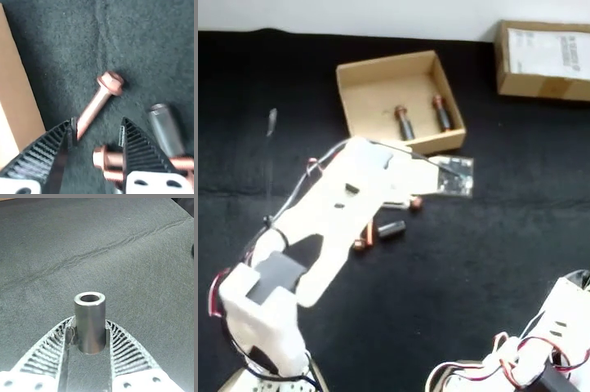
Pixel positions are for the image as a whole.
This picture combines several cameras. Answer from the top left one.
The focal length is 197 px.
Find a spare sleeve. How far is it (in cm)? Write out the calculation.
Location: (164, 126)
Endpoints: (157, 104), (176, 156)
Span in the image = √((176 - 157)² + (156 - 104)²) = 55 px
Actual span ≈ 4.0 cm
Distance = focal length × actual span / span in the image = 197 × 4.0 / 55 = 14.3 cm
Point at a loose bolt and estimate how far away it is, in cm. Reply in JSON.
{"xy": [102, 99], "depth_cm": 15.0}
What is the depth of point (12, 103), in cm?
15.8
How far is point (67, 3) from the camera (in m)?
0.149
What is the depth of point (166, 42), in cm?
13.6
